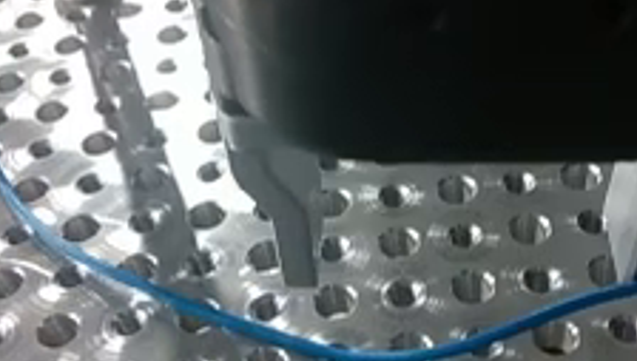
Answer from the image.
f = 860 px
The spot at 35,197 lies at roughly 212 millimetres from the camera.
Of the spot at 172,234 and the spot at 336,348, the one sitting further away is the spot at 172,234.
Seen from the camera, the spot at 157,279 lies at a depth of 188 millimetres.
